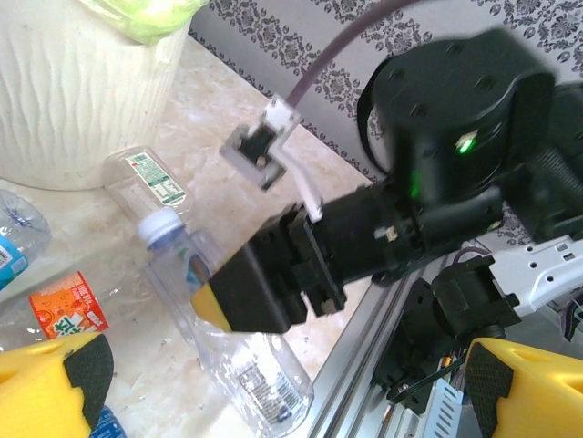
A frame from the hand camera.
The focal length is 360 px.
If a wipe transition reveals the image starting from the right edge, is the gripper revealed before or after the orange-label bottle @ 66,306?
before
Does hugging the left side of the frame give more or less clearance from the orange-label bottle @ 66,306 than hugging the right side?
less
